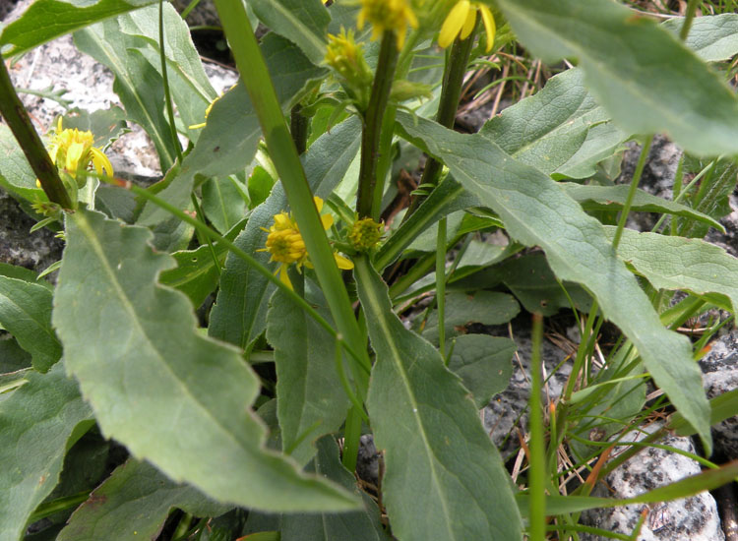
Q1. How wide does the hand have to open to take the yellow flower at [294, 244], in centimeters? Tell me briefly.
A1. About 2.2 cm, judging by the image.

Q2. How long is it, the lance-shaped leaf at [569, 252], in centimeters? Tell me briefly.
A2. 9.6 cm end to end.

